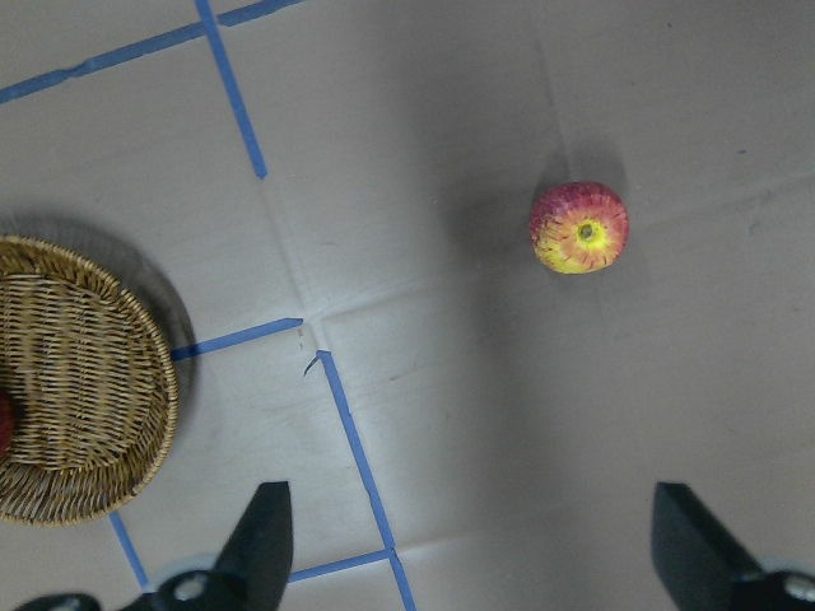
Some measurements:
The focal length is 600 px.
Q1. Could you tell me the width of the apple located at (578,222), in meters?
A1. around 0.069 meters

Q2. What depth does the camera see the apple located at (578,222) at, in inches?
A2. around 16.5 inches

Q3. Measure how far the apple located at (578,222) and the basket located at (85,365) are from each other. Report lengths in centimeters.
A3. around 42.0 centimeters

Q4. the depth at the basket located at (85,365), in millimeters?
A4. around 505 millimeters

